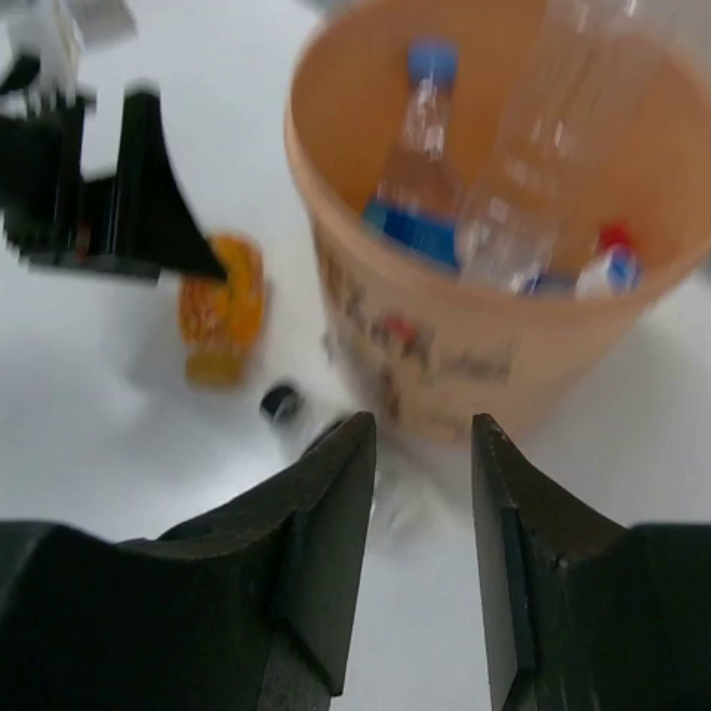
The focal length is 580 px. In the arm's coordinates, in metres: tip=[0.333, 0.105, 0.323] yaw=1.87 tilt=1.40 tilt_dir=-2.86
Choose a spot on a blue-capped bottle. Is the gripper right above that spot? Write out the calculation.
Blue-capped bottle: at (412, 208)
Where the gripper would land: (375, 593)
Error right in the image ≈ 0.004 m
Error up in the image ≈ 0.228 m
Image right, in the arm's axes = (cos(yaw), sin(yaw)) = (cos(1.87), sin(1.87)) = (-0.295, 0.956)
Image up, in the arm's axes = (-sin(yaw), cos(yaw)) = (-0.956, -0.295)
Move = error right × image right + error up × image up = 0.004 × (-0.295, 0.956) + 0.228 × (-0.956, -0.295) = (-0.219, -0.063) m
Goal = tip + move = (0.333, 0.105) + (-0.219, -0.063) = (0.114, 0.042) m
Length of the move = √((-0.219)² + (-0.063)²) = 0.228 m
Lined up (within 0.02 m)? 0.228 ≥ 0.02, so no
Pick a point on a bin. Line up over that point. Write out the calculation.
Bin: at (436, 348)
Where the gripper would land: (375, 593)
Error right in the image ≈ 0.017 m
Error up in the image ≈ 0.090 m
Image right, in the arm's axes = (cos(yaw), sin(yaw)) = (cos(1.87), sin(1.87)) = (-0.295, 0.956)
Image up, in the arm's axes = (-sin(yaw), cos(yaw)) = (-0.956, -0.295)
Move = error right × image right + error up × image up = 0.017 × (-0.295, 0.956) + 0.090 × (-0.956, -0.295) = (-0.091, -0.010) m
Goal = tip + move = (0.333, 0.105) + (-0.091, -0.010) = (0.242, 0.095) m
Length of the move = √((-0.091)² + (-0.010)²) = 0.092 m
Lined up already (within 0.02 m)? 0.092 ≥ 0.02, so no
